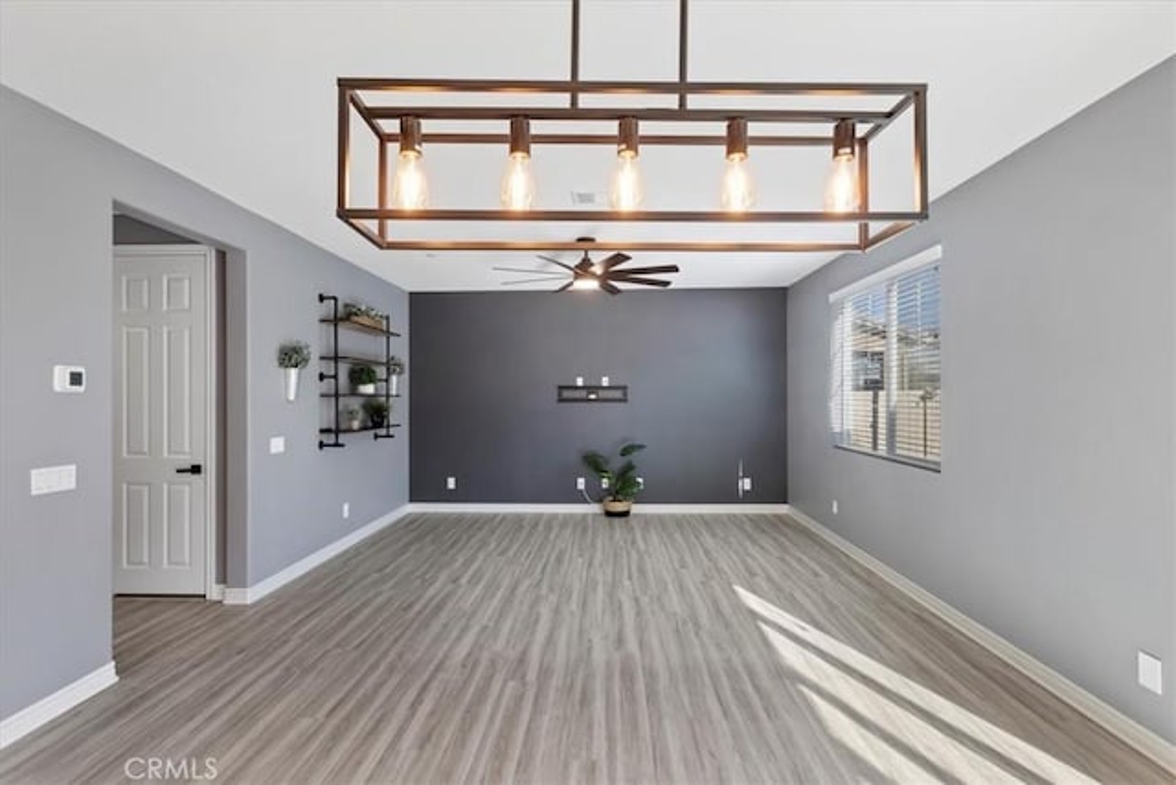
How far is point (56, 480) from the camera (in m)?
2.604
